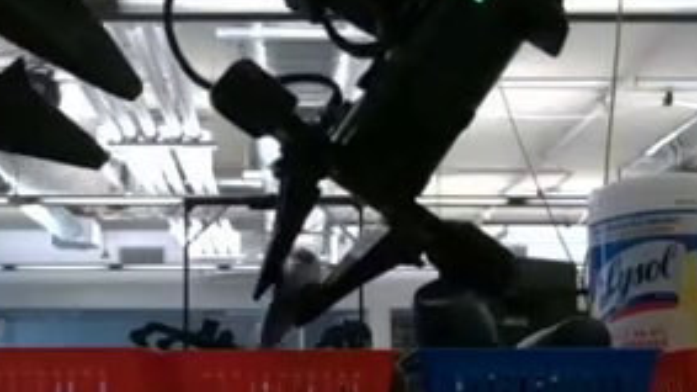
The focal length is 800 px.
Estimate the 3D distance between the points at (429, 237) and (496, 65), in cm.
9.6
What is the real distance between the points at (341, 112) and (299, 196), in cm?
8.6
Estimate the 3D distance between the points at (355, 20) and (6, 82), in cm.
19.0
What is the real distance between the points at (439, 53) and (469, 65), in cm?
1.7
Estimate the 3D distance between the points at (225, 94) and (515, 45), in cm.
15.7
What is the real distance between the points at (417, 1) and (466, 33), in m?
0.055
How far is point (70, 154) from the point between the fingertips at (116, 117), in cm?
3.5
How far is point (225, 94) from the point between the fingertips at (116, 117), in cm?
5.6
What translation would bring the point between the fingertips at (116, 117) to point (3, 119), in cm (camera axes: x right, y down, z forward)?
-5.8, -0.1, 1.0
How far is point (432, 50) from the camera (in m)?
0.414
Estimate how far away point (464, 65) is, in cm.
41.4
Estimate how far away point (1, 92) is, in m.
0.405
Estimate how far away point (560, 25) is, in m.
0.411
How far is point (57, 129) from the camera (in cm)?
40.4
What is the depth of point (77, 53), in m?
0.348
